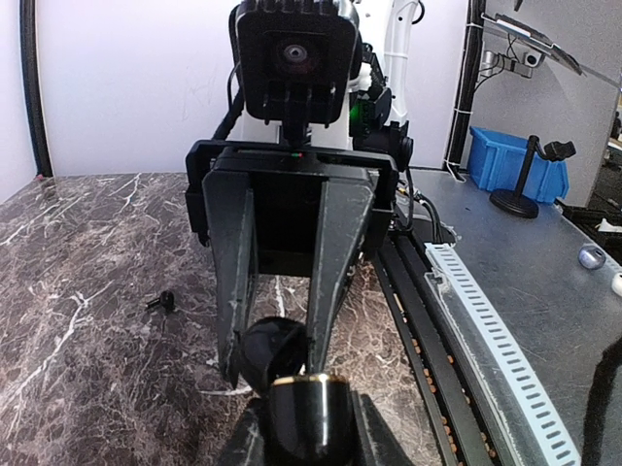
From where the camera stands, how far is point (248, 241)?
4.83 inches

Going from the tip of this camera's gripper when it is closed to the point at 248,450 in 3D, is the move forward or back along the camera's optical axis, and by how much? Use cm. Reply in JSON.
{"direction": "back", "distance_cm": 3.0}

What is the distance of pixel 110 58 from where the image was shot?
1.873 feet

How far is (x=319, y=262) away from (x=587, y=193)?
149.4 cm

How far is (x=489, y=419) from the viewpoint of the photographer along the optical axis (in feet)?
0.71

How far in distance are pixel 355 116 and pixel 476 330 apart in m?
0.24

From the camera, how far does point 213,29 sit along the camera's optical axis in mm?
567

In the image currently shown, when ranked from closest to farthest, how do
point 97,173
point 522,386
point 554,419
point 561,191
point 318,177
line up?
point 318,177 → point 554,419 → point 522,386 → point 561,191 → point 97,173

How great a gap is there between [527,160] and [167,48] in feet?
2.49

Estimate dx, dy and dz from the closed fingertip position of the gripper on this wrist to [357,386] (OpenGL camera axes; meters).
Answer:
(0.042, -0.071, -0.159)

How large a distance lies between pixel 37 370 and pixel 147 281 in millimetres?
161

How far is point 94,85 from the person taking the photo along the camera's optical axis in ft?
1.96

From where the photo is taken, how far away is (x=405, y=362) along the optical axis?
27.5 centimetres

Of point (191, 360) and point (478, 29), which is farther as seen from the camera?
point (478, 29)

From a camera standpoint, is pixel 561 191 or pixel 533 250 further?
pixel 561 191

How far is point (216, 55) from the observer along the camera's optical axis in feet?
1.95

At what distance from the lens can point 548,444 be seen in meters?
0.18

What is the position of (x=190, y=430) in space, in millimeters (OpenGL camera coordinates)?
(-82, -143, -206)

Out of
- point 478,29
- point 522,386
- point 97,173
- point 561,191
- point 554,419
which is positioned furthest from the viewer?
point 97,173

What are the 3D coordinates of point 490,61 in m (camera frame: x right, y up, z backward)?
(0.417, 0.386, -0.594)

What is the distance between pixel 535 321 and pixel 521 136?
0.83m

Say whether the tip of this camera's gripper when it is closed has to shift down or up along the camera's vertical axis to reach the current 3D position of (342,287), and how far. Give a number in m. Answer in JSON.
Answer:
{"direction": "up", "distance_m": 0.036}

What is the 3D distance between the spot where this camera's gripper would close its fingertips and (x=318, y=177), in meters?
0.09

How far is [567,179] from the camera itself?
0.59 meters

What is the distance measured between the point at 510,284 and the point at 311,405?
0.40 m

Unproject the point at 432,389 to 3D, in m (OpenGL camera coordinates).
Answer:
(0.112, -0.134, -0.252)

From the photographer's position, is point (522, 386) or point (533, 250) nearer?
point (522, 386)
